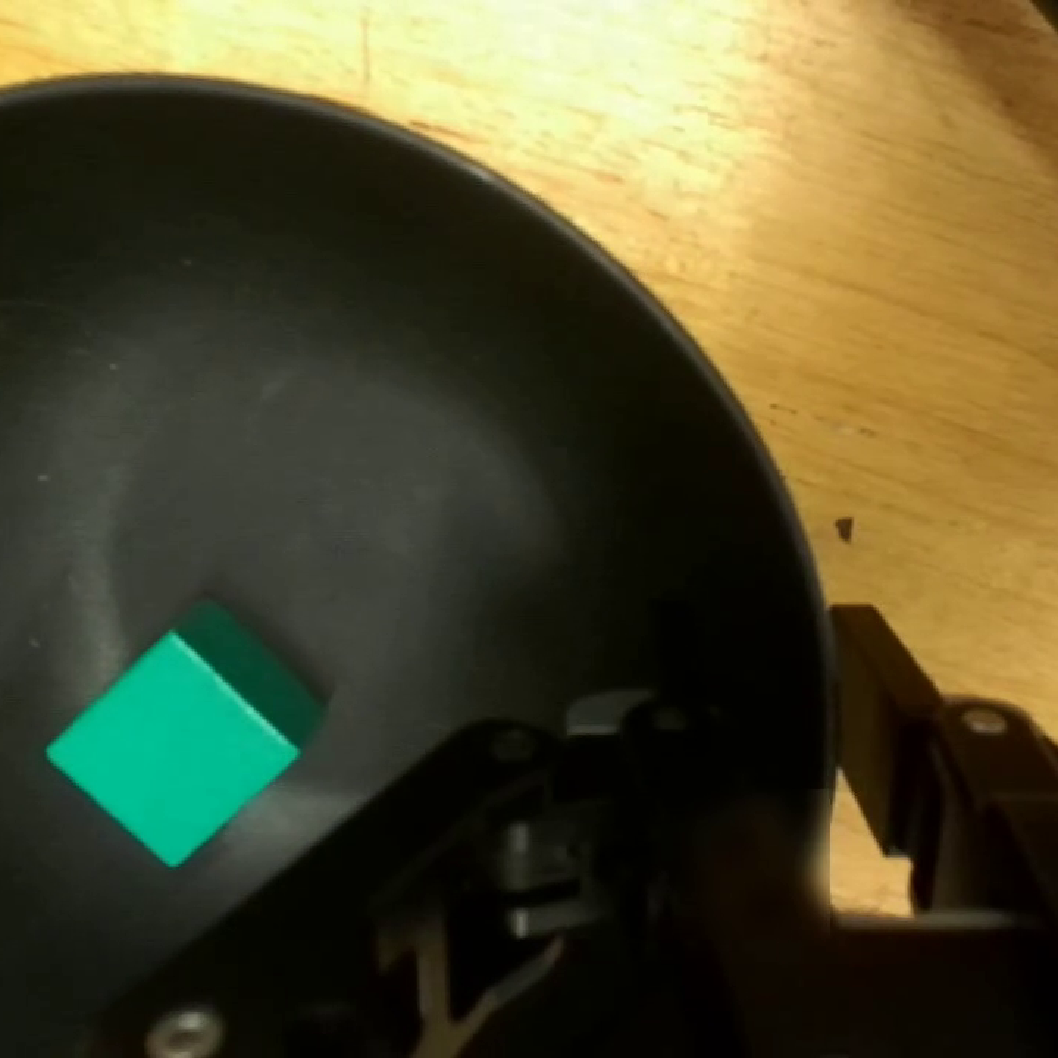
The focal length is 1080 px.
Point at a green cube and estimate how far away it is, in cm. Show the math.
Pixel: (185, 739)
Opposite edges: (110, 815), (271, 654)
Span in the image = √((271 − 110)² + (815 − 654)²) = 228 px
Real span ≈ 3.8 cm
Depth = focal length × real span ÷ span in the image = 1080 × 3.8 ÷ 228 = 18.0 cm
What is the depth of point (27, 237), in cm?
14.9
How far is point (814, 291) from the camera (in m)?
0.192
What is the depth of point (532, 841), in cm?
11.5
